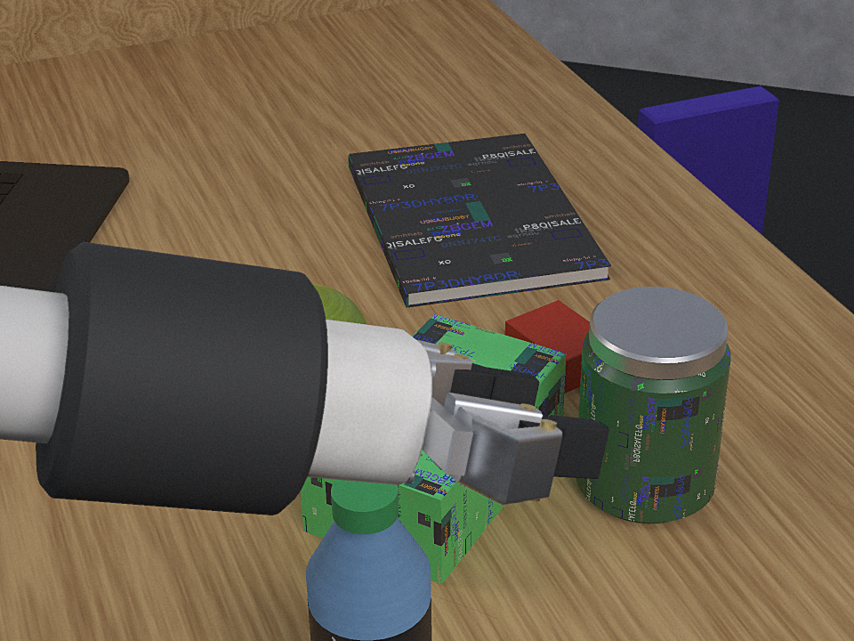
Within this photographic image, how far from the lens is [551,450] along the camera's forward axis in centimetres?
40.6

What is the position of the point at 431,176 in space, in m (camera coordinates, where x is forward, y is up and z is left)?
(1.228, 0.118, -0.004)

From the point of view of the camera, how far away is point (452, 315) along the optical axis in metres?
1.076

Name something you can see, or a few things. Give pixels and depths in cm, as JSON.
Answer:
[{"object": "jar", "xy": [655, 401], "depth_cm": 82.8}]

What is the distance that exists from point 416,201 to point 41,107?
16.07 inches

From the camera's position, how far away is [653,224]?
1.182m

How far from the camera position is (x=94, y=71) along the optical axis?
144.6 cm

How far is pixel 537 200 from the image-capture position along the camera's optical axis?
3.908ft

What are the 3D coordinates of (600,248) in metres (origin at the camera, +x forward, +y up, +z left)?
(1.127, 0.054, -0.131)

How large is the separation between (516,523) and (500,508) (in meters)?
0.014

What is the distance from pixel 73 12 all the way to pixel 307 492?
2.526 ft

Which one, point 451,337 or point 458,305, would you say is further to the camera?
point 458,305

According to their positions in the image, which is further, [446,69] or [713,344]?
[446,69]

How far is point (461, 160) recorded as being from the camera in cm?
125.1

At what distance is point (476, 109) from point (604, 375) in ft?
1.882

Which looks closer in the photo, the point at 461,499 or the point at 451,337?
the point at 461,499

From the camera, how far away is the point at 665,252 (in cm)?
114.6

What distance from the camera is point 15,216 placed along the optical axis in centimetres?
118.2
